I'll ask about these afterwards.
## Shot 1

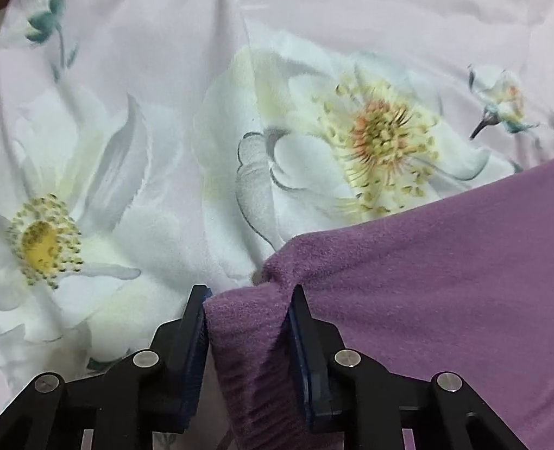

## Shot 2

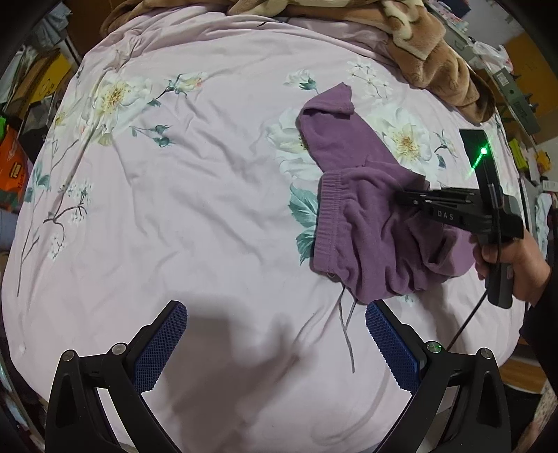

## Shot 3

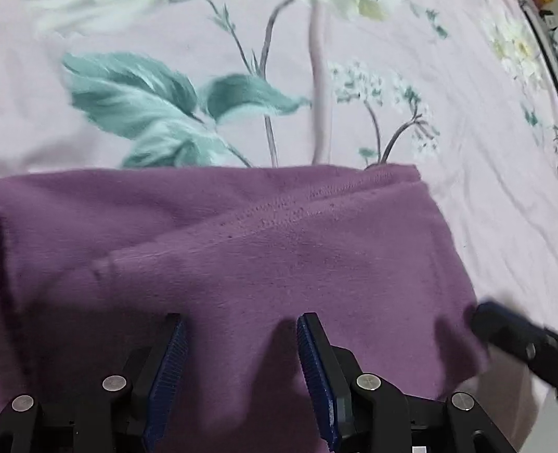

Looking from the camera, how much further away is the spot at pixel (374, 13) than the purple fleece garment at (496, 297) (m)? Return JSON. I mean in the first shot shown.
{"value_m": 0.089}
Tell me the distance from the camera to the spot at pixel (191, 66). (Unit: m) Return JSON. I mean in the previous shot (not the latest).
{"value_m": 0.298}
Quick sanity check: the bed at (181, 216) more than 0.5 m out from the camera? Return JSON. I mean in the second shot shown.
{"value": false}
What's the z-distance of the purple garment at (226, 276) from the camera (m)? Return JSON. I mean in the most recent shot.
{"value_m": 0.118}
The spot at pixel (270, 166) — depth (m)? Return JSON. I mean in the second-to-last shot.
{"value_m": 0.293}
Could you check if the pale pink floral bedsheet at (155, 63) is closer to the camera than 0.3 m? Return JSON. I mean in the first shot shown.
{"value": true}
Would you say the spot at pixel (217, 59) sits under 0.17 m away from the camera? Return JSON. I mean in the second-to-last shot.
{"value": false}
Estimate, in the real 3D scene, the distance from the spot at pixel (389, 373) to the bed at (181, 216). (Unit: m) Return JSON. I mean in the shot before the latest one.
{"value_m": 0.360}
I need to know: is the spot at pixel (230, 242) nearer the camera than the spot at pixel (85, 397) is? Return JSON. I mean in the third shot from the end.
{"value": false}
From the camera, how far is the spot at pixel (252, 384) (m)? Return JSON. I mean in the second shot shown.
{"value_m": 0.212}
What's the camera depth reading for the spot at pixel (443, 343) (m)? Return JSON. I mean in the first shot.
{"value_m": 0.145}
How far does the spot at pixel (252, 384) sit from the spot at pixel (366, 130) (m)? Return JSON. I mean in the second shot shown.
{"value_m": 0.427}
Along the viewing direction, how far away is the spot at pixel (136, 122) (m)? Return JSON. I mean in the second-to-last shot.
{"value_m": 0.265}
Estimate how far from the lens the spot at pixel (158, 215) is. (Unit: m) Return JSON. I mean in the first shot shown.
{"value_m": 0.155}
